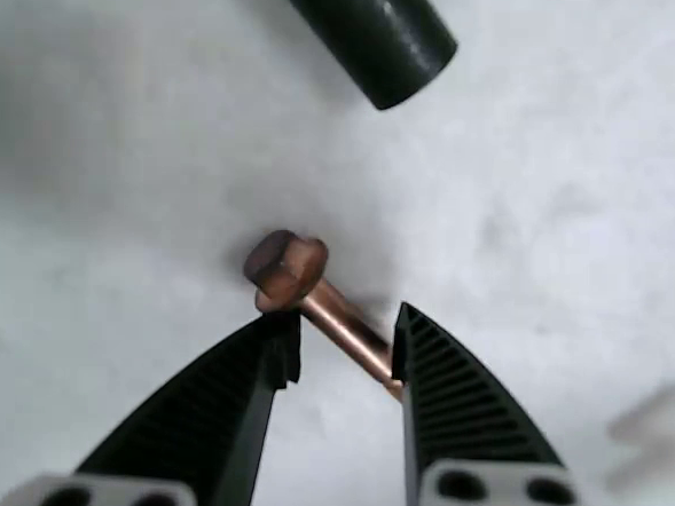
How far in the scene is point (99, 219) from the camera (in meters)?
0.124

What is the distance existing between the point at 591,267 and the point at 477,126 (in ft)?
0.148

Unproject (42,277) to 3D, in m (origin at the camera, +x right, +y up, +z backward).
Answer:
(-0.077, -0.006, -0.133)

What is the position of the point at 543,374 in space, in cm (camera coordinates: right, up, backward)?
(5.5, -3.3, -14.0)

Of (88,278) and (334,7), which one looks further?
(88,278)

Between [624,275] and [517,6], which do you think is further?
[624,275]

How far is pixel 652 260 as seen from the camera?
122mm

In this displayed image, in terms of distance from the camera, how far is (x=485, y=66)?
104 mm

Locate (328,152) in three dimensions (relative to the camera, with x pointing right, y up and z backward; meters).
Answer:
(-0.002, 0.022, -0.114)

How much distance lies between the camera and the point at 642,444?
0.151m

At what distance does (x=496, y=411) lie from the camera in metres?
0.093

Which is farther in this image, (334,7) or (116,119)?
(116,119)

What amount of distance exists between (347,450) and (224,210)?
0.085m

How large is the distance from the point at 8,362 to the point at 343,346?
9.9 cm

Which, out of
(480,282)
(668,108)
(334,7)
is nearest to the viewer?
(334,7)

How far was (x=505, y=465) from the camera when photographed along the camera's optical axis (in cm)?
7.9

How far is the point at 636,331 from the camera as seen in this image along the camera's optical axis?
0.434ft

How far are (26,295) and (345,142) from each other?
95mm

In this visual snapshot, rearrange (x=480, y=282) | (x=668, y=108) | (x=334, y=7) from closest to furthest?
(x=334, y=7)
(x=668, y=108)
(x=480, y=282)

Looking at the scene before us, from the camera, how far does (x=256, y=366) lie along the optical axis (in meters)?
0.108

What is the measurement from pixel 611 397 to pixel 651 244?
47 millimetres

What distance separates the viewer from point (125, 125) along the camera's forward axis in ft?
0.370

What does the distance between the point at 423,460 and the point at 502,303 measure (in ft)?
0.190
